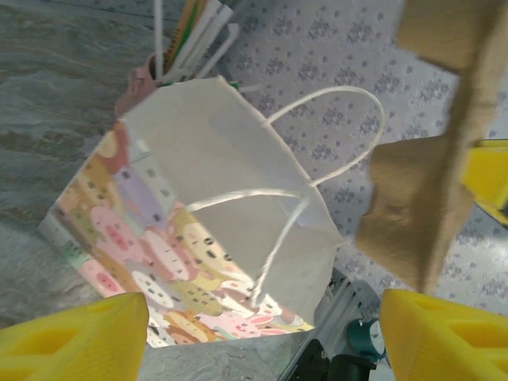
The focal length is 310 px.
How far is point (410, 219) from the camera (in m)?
0.15
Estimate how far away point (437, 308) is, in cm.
7.5
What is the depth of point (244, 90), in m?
0.80
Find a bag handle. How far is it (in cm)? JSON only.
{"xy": [256, 297], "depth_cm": 22.5}
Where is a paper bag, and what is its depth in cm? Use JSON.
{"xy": [144, 174], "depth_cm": 20.6}
